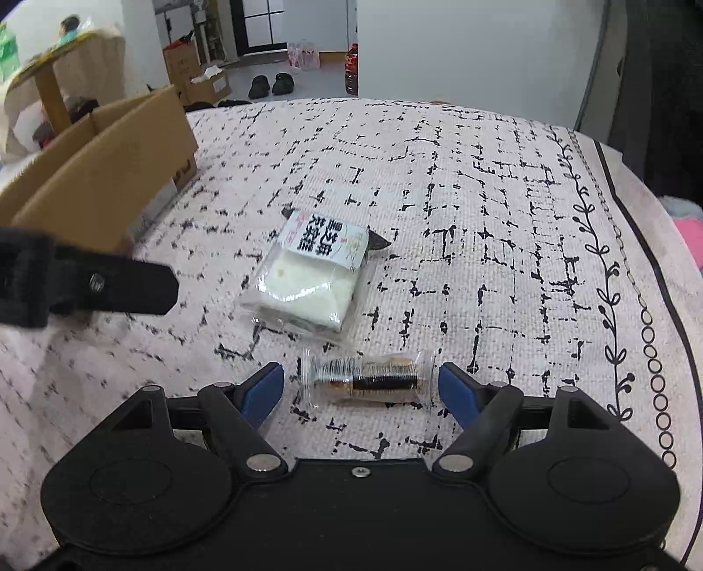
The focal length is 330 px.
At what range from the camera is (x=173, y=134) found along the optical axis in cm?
23.5

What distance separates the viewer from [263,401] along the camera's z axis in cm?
10.9

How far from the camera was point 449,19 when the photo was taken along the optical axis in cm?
85.3

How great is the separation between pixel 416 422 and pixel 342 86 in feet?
6.306

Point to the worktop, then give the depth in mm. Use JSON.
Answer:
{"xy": [505, 184], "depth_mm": 239}

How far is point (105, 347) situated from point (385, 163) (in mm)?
255

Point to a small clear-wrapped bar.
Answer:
[367, 381]

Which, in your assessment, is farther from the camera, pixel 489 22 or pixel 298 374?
pixel 489 22

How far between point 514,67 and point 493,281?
1.236m

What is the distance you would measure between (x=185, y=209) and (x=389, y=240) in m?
0.176

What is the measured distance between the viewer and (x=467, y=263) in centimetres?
18.7

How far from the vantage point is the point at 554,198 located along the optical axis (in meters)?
0.222

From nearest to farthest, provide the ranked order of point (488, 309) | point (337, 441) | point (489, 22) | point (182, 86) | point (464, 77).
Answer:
1. point (337, 441)
2. point (488, 309)
3. point (489, 22)
4. point (464, 77)
5. point (182, 86)

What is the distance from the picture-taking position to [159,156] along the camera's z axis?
225 millimetres

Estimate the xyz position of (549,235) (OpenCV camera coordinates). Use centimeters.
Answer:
(13.4, -3.8, 20.3)

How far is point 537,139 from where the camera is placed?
10.83 inches

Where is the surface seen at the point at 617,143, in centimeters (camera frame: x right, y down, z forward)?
(29.9, -17.1, 26.8)

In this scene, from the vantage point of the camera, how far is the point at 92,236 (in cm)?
17.3

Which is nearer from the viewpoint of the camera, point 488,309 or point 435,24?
point 488,309

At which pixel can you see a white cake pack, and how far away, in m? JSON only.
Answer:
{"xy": [307, 276], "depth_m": 0.173}
